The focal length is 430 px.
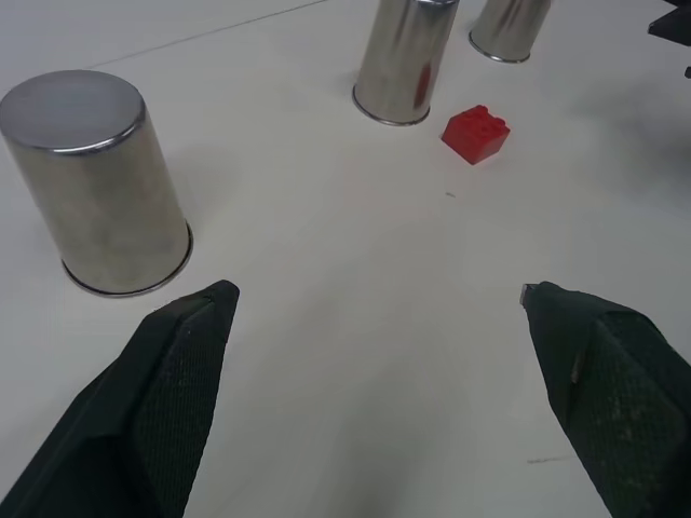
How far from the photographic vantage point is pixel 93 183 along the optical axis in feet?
0.51

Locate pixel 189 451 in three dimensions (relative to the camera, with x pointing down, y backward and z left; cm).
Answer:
(3.3, -7.3, 2.7)

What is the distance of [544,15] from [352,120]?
0.689 ft

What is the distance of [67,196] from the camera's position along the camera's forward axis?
0.15 meters

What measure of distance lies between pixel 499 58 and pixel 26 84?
0.36 metres

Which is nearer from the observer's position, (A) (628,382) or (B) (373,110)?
(A) (628,382)

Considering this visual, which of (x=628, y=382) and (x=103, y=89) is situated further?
(x=103, y=89)

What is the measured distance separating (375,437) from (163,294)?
0.12m

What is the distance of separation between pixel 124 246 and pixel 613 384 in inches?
7.12

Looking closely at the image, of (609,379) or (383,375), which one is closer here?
(609,379)

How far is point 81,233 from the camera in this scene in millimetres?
168

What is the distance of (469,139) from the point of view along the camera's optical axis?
0.928 feet

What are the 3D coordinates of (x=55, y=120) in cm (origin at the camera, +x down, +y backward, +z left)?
(-4.9, -14.7, 10.1)

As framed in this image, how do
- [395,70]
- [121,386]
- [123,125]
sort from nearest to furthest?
[121,386] < [123,125] < [395,70]

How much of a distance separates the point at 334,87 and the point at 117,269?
20.4 cm

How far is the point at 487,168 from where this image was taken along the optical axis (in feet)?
0.95

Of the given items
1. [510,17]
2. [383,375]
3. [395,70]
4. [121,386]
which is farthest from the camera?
[510,17]

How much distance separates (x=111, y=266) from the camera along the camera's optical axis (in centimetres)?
18.7

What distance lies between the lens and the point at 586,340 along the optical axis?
7.3 centimetres

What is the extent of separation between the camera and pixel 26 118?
145mm

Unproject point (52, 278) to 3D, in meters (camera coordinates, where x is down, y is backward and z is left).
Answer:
(0.009, -0.198, 0.138)

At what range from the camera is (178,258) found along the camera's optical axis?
0.21 m

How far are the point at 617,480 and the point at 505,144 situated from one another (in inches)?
10.99
